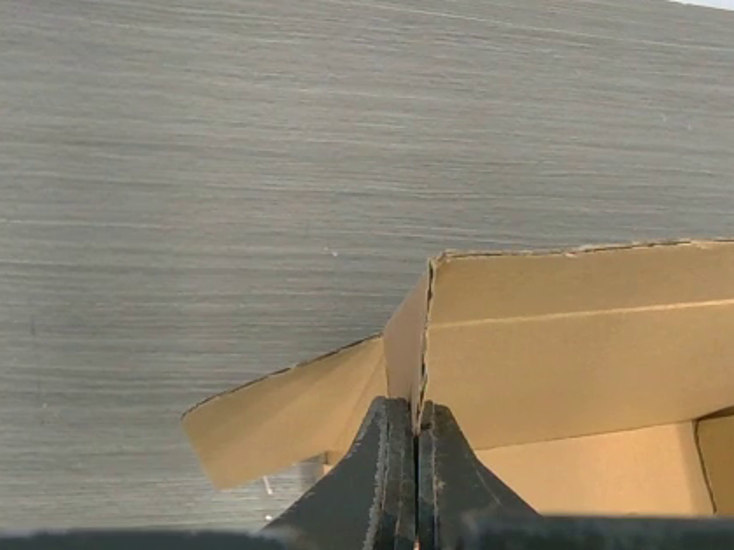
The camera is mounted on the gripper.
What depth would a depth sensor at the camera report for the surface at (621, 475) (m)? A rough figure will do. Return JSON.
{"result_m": 0.41}
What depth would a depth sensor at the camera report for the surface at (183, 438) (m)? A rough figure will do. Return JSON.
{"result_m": 0.39}
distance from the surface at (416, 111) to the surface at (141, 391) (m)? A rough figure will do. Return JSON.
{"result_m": 0.25}
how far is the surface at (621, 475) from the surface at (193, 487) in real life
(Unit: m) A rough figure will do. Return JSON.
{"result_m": 0.26}
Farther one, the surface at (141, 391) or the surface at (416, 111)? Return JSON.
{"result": "surface at (416, 111)"}
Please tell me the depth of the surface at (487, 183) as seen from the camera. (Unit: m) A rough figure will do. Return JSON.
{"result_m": 0.47}
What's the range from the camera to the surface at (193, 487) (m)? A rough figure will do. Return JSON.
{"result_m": 0.38}
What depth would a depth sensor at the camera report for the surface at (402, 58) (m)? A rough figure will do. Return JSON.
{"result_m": 0.49}
